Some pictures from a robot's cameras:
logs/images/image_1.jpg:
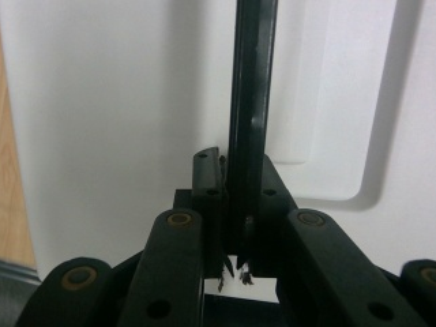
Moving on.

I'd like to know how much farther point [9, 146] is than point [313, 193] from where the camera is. about 0.156 m
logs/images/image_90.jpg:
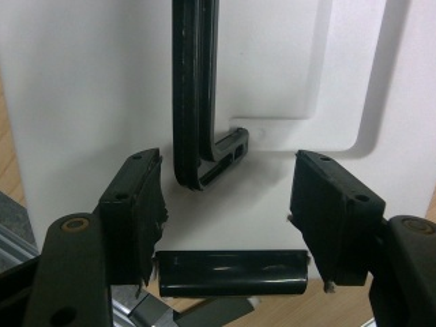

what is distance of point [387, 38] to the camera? about 0.116 m
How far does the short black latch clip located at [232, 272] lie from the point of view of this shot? about 0.136 m
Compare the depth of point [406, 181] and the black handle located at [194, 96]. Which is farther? point [406, 181]
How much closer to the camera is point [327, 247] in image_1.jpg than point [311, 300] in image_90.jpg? 0.117 m
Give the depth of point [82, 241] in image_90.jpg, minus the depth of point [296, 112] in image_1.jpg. -0.109 m
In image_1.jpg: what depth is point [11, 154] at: about 0.343 m
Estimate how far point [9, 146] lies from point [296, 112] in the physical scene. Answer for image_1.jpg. about 0.341 m
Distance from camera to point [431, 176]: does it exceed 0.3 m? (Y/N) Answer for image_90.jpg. N
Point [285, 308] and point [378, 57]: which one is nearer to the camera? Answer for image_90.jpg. point [378, 57]
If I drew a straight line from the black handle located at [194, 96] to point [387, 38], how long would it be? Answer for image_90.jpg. about 0.090 m
